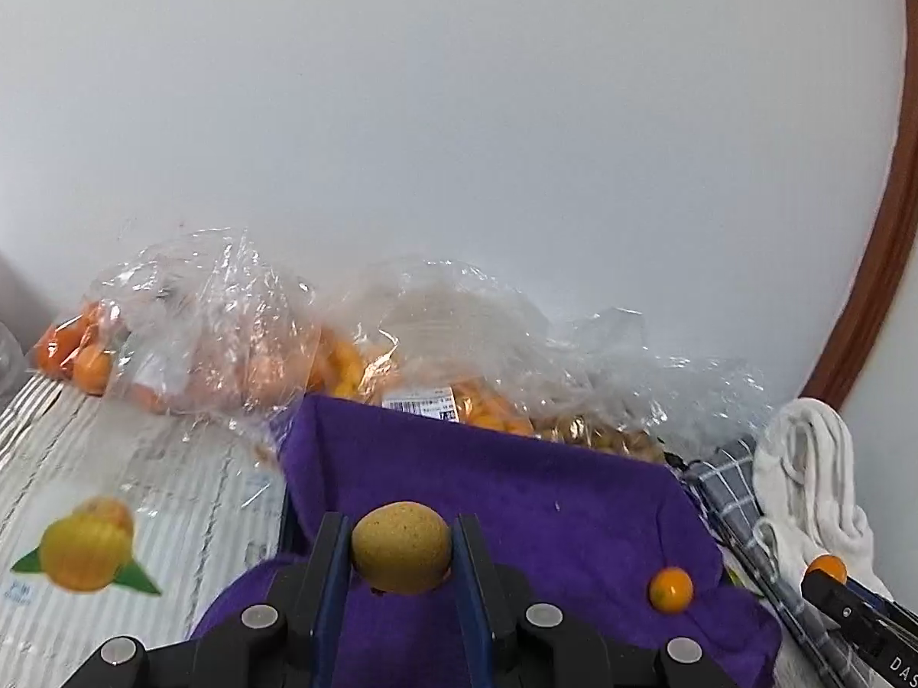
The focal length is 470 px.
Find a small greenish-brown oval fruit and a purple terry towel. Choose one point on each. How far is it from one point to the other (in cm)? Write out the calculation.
Small greenish-brown oval fruit: pixel (400, 544), depth ~ 11.0 cm
Purple terry towel: pixel (591, 524), depth ~ 34.2 cm
Gap in the image plane ~ 16.2 cm
Depth gap = 34.2 - 11.0 = 23.2 cm
Total distance = sqrt(gap in the image plane**2 + depth gap**2) = sqrt(16.2**2 + 23.2**2) = 28.3 cm
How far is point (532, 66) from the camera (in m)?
0.314
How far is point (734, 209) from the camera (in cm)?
38.8
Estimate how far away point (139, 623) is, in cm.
18.8
